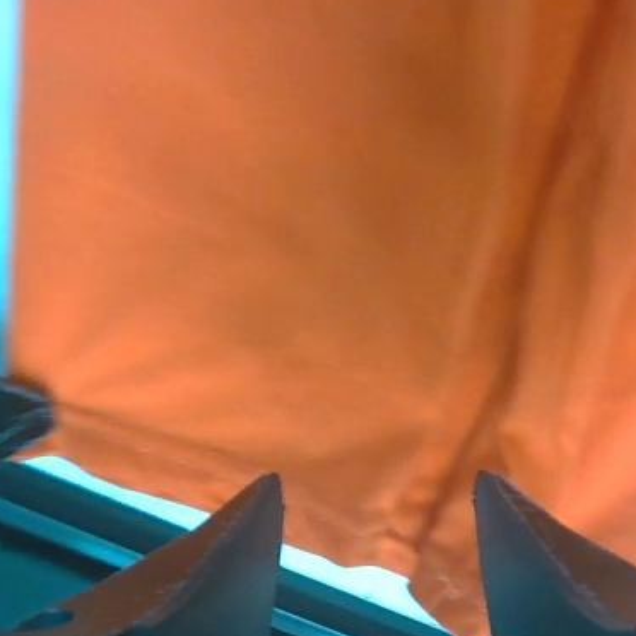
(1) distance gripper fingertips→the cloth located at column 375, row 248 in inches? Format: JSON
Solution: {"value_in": 2.5}
